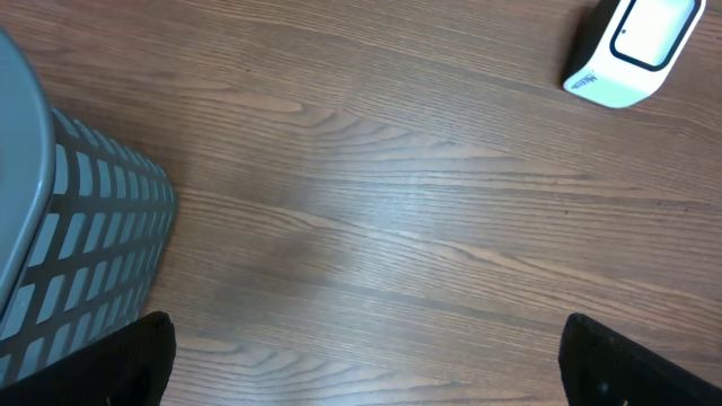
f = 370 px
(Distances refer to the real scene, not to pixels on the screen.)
Question: For the log: distance between point (x=322, y=32) and point (x=218, y=256)?
Answer: About 286 millimeters, straight-line.

Question: What's the depth of point (x=128, y=365) in this frame?
Answer: It's 78 millimeters away.

Question: Say which is nearer to the lens: point (x=422, y=90) or point (x=170, y=194).
Answer: Point (x=170, y=194) is nearer the lens.

Question: Distance from point (x=128, y=365) to point (x=422, y=90)?
Answer: approx 419 millimeters

Question: Find out if point (x=322, y=32) is farther than 280 millimeters from the camera
Answer: yes

Question: Distance, point (x=170, y=194) to point (x=5, y=135)?
Answer: ~243 millimeters

Question: Is point (x=5, y=135) more remote from the camera than point (x=218, y=256)?
Answer: no

